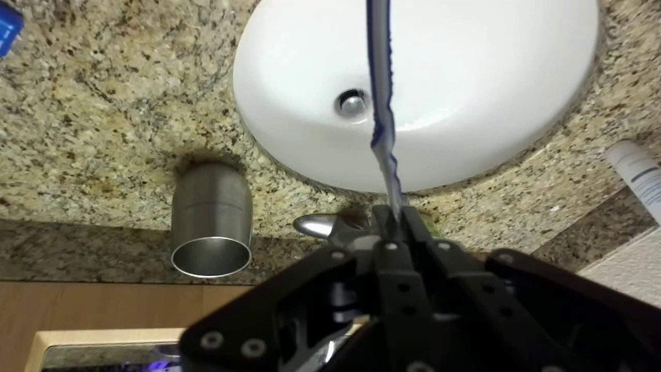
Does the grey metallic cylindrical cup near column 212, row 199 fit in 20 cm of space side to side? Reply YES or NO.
YES
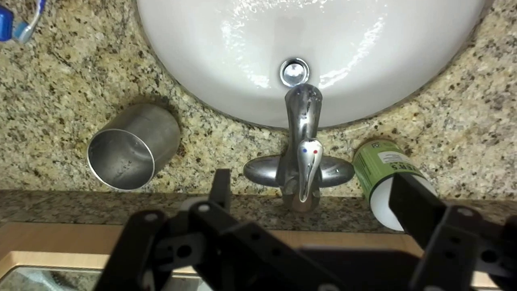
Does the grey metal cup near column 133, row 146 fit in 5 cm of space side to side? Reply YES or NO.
NO
